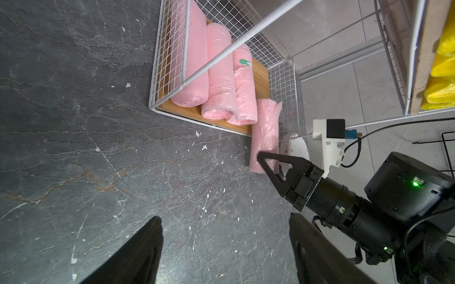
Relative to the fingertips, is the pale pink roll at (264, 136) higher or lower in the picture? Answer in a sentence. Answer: The pale pink roll at (264, 136) is higher in the picture.
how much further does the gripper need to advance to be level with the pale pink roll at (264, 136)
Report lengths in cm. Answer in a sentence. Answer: Along where the gripper points, the separation between its tips and the pale pink roll at (264, 136) is 20.5 centimetres.
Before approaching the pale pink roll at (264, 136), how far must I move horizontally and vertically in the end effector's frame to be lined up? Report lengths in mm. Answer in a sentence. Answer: To center the pale pink roll at (264, 136) on the tool axis, the gripper moves 71 millimetres right and 48 millimetres down.
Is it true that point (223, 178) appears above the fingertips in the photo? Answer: Yes.
